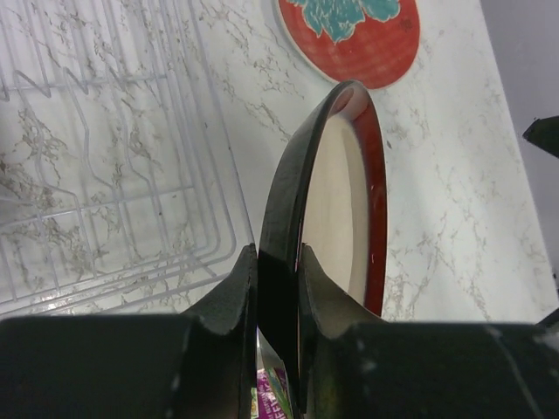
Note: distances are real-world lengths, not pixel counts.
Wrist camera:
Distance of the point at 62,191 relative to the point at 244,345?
From the point at 244,345 to the point at 62,191 it is 31.3 cm.
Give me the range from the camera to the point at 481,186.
The point at 481,186 appears at a camera distance of 53.7 cm.
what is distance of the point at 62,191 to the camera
The point at 62,191 has a depth from the camera of 31.0 cm.
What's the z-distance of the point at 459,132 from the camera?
Seen from the camera, the point at 459,132 lies at a depth of 52.4 cm.
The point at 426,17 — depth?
The range from the camera to the point at 426,17 is 51.3 cm.
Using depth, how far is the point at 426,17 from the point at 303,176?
As the crow flies, the point at 426,17 to the point at 303,176 is 52.6 cm.
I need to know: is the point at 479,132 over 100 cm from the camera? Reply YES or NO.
NO
